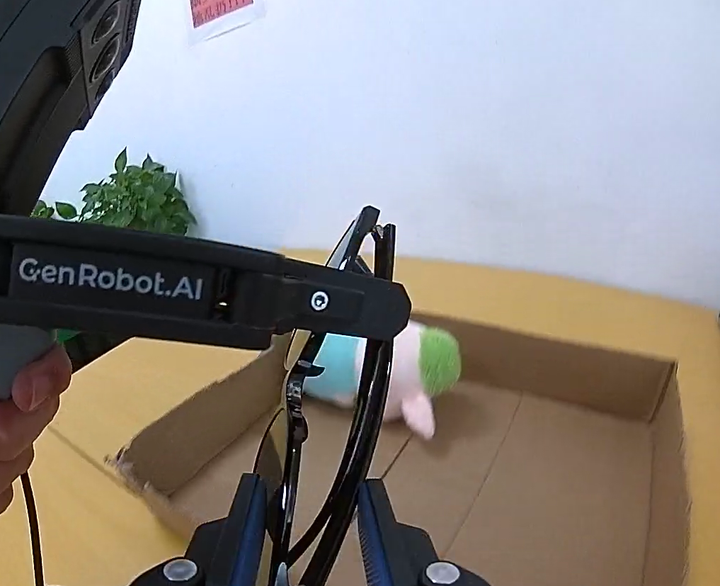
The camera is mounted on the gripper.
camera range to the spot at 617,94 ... 0.687 meters.
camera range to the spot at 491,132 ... 0.850 meters.
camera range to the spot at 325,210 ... 1.120 meters.
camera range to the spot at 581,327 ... 0.667 meters.
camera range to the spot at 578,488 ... 0.347 meters.
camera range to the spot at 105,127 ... 1.390 meters.
